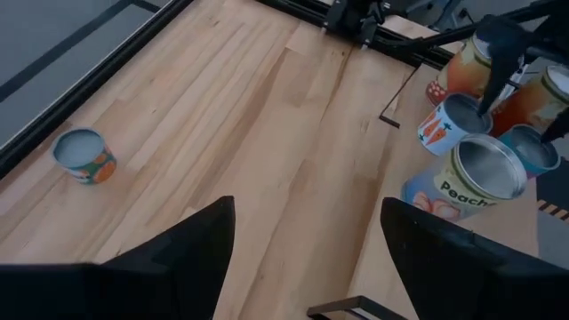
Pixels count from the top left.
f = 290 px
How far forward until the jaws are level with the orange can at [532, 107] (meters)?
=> approximately 0.273 meters
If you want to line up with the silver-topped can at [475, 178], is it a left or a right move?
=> right
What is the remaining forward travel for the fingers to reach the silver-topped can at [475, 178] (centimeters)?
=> approximately 14.4 centimeters
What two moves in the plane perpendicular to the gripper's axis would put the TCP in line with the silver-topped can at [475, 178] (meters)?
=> right by 0.162 meters, down by 0.047 meters
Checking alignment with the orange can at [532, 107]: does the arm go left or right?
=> right
